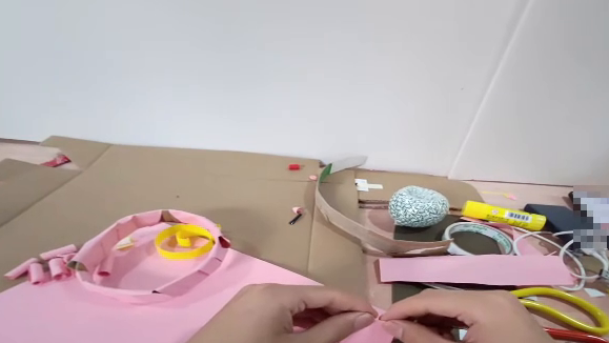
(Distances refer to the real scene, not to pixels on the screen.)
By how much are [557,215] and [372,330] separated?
0.395 meters

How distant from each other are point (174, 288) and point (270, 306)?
152 mm

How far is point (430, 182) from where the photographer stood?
0.553m

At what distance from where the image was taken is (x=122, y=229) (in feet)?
1.172

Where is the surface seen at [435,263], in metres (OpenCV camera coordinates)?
(0.144, 0.133, 0.335)

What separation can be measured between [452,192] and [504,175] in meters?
0.141

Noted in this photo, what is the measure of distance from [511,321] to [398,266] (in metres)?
0.180

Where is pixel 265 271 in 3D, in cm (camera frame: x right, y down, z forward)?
(-4.0, 13.3, 32.8)

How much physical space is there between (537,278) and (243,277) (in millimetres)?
318

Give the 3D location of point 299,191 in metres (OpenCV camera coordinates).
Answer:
(-0.006, 0.038, 0.486)

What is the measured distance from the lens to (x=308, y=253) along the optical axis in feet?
1.179

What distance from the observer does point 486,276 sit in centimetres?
31.2

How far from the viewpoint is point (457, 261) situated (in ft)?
1.100

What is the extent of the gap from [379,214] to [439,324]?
0.818ft

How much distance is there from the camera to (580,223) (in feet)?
1.325

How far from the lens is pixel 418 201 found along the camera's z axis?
395 millimetres

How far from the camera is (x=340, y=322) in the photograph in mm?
200

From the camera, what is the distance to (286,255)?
35.3 centimetres
